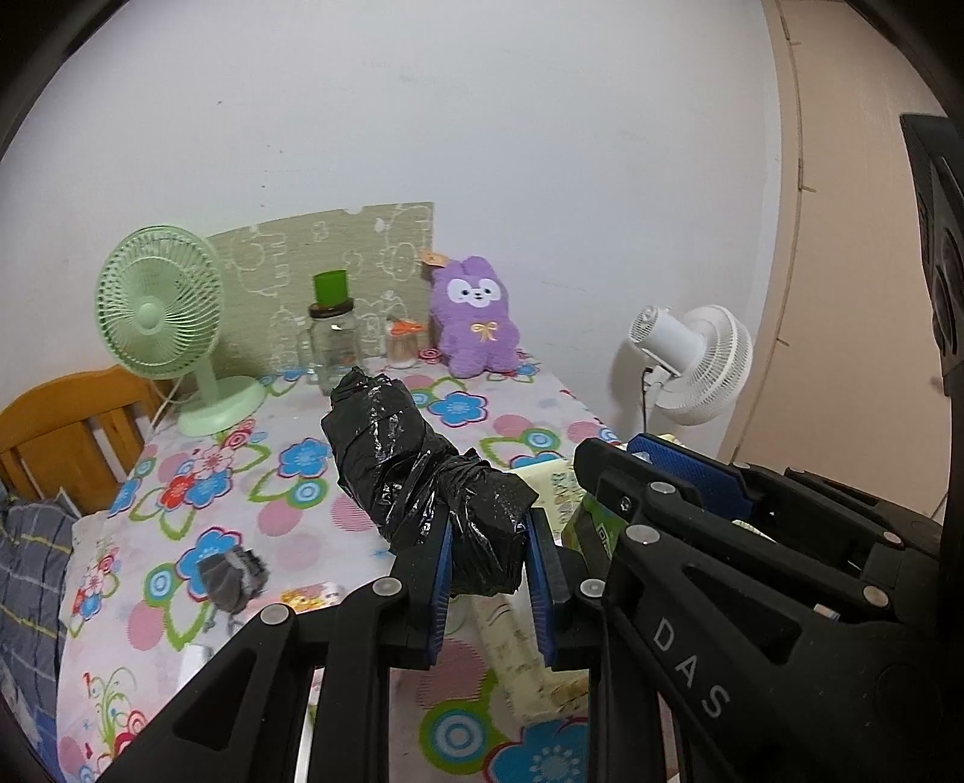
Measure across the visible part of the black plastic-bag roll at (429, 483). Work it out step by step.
Actual span ≈ 4.2 cm
Edge pixels: (385, 538), (456, 450)
Apparent span = √((456 − 385)² + (538 − 450)²) = 113 px
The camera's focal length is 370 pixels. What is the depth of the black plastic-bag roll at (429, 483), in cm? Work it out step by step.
Distance from the camera = focal length × actual span ÷ apparent span = 370 × 4.2 ÷ 113 = 13.8 cm
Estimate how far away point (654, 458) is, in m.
0.13
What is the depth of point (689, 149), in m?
0.62
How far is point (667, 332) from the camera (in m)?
0.67
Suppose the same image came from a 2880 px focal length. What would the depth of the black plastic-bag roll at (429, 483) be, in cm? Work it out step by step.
Distance from the camera = focal length × actual span ÷ apparent span = 2880 × 4.2 ÷ 113 = 107.0 cm
